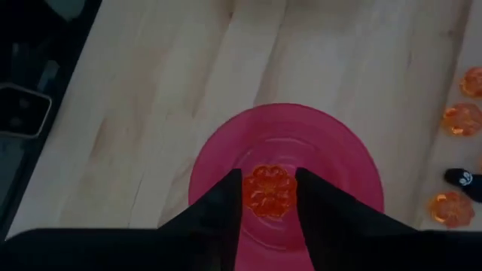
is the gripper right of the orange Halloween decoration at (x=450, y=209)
No.
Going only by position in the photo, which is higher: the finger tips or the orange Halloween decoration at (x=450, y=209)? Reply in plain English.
The finger tips are higher in the photo.
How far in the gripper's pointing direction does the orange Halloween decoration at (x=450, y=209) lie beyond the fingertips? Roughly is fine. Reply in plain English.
About 0.04 m.
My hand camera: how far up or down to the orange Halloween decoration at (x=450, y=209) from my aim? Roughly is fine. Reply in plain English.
Around 0.05 m down, I think.
